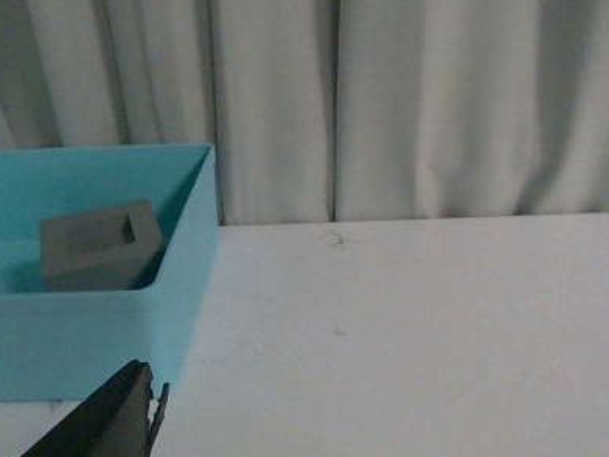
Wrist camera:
**Question:** The spot at pixel 504,212 is how far from the camera?
1) 35.3 cm 2) 65.2 cm 3) 120.4 cm 4) 19.1 cm
**Answer:** 2

**Question:** hey which is further back, the spot at pixel 311,274 or the spot at pixel 263,453
1) the spot at pixel 263,453 2) the spot at pixel 311,274
**Answer:** 2

**Question:** How far from the camera would you say the spot at pixel 205,319 is?
1) 102.5 cm 2) 27.3 cm 3) 53.0 cm
**Answer:** 3

